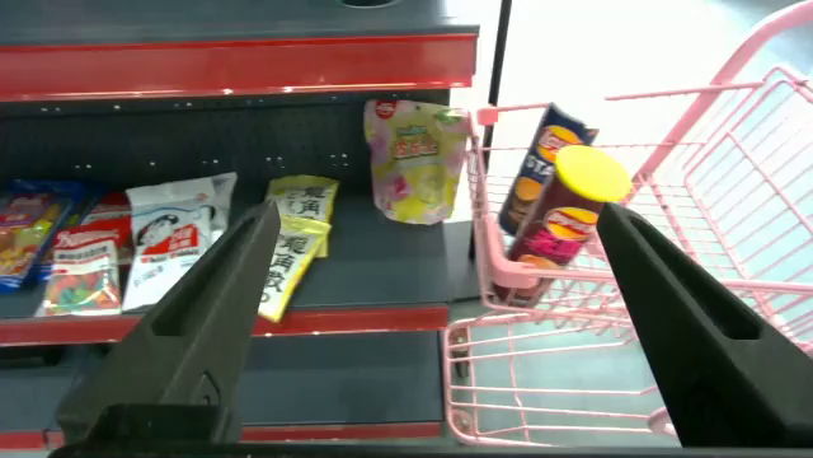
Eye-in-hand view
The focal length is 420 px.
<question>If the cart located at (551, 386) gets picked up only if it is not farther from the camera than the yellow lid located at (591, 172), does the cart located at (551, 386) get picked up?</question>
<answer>no</answer>
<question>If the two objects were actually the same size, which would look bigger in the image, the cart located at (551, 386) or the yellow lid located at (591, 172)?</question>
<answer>the yellow lid</answer>
